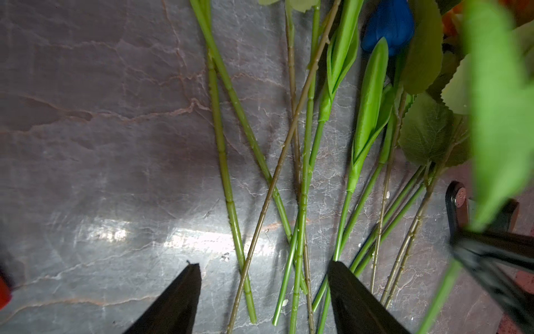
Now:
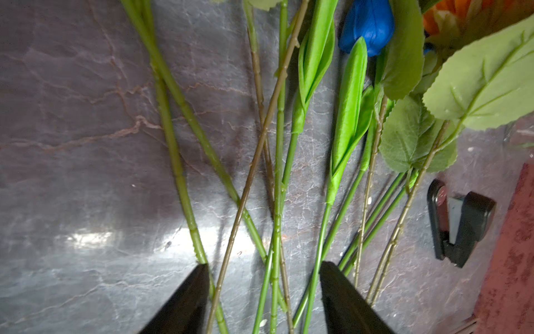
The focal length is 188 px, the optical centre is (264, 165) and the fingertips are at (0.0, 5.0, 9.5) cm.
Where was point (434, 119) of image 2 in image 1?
[452, 115]
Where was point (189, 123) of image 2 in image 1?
[234, 106]
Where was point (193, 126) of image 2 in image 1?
[238, 108]
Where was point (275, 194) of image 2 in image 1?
[302, 176]
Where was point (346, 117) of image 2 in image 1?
[367, 110]
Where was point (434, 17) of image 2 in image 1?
[452, 19]
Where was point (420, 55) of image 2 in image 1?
[439, 53]
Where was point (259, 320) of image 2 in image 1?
[281, 299]
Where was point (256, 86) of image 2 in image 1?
[289, 78]
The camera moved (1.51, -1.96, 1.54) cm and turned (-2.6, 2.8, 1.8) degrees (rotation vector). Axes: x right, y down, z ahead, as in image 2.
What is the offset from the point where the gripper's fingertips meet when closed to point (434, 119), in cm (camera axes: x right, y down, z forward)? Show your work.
Same point in image 1: (452, 115)
Lens distortion: small
With the camera's turn undone = (452, 115) rotated by (2.6, -2.8, -1.8) degrees = (435, 103)
Shift in y = 103 - 119 = -16 px
Pixels from centre = 103 - 165 = -62 px
Depth = (focal length · move down - pixels from centre · move ahead) / shift = (188 · (-1.96) - (-62) · 1.54) / (-16) = (-368.48 - (-95.48)) / (-16) = -273 / (-16) = 17.1 cm
Right of the camera ≈ 15.5 cm
Down from the camera ≈ -3.9 cm
Offset = (right, down, depth) - fingertips = (15.5, -3.9, 17.1) - (0.0, 5.0, 9.5) = (15.5, -8.9, 7.6) cm
Between the fingers? no
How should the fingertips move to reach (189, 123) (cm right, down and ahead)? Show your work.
Same point in image 1: (234, 106)
Lens distortion: small
With the camera's turn undone = (234, 106) rotated by (2.6, -2.8, -1.8) degrees = (222, 97)
Shift in x = 222 - 189 = 33 px
Pixels from centre = 222 - 264 = -42 px
Depth = (focal length · move right - pixels from centre · move ahead) / shift = (188 · 1.51 - (-42) · 1.54) / 33 = (283.88 - (-64.68)) / 33 = 348.56 / 33 = 10.6 cm
Right of the camera ≈ -4.2 cm
Down from the camera ≈ -2.2 cm
Offset = (right, down, depth) - fingertips = (-4.2, -2.2, 10.6) - (0.0, 5.0, 9.5) = (-4.2, -7.2, 1.1) cm
Between the fingers? no
